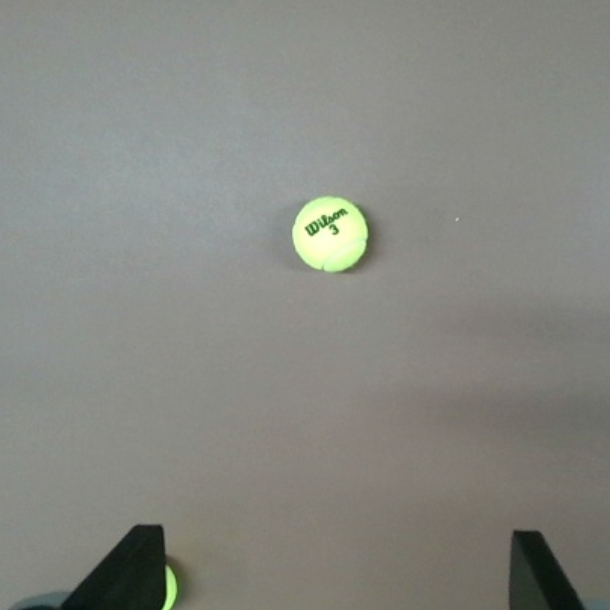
Is the breadth of the yellow-green tennis ball at (329, 227) smaller than 34 millimetres? Yes or no? No.
what depth is the yellow-green tennis ball at (329, 227) at 516 millimetres.
